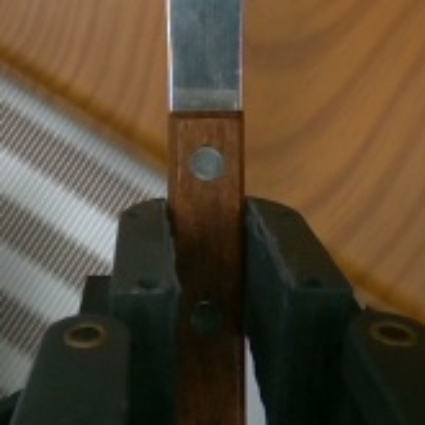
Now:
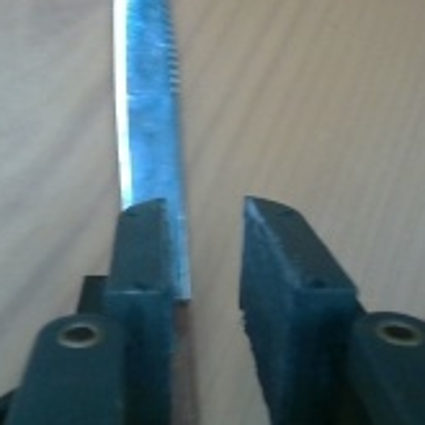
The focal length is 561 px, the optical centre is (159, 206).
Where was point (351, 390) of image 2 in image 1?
on the gripper
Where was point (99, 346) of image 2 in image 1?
on the gripper
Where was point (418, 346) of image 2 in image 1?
on the gripper
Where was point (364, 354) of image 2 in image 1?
on the gripper
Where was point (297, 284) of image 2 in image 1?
on the gripper
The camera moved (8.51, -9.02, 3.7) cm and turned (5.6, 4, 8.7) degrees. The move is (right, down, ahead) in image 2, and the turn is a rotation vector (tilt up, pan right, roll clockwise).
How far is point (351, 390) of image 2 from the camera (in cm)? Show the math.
In image 1: it moves with the camera, so can't triangulate
Depth by eye ≈ 7.2 cm
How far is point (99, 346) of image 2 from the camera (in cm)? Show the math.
In image 1: it moves with the camera, so can't triangulate
Depth by eye ≈ 6.9 cm
